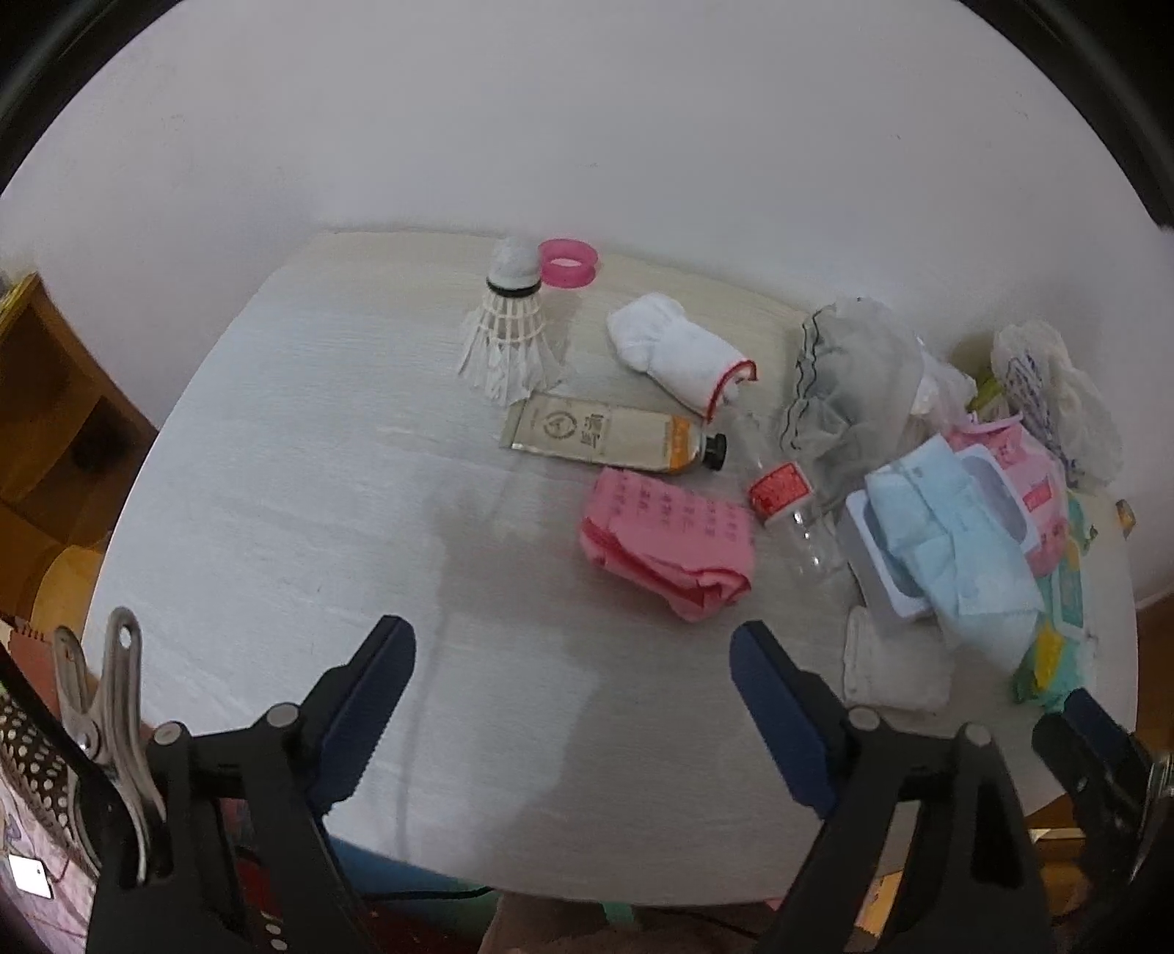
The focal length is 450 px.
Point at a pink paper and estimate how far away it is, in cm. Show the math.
Pixel: (682, 544)
Edge pixels: (582, 521), (752, 575)
Apparent size = √((752 − 582)² + (575 − 521)²) = 178 px
Real size ≈ 7.8 cm
Depth = focal length × real size ÷ apparent size = 450 × 7.8 ÷ 178 = 19.7 cm
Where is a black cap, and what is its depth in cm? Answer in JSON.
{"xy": [715, 445], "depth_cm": 22.0}
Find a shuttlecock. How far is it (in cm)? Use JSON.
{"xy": [507, 359], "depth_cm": 22.0}
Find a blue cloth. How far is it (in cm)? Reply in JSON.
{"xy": [939, 528], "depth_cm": 16.2}
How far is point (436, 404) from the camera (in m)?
0.227
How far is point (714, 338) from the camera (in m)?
0.229
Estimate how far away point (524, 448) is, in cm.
22.0
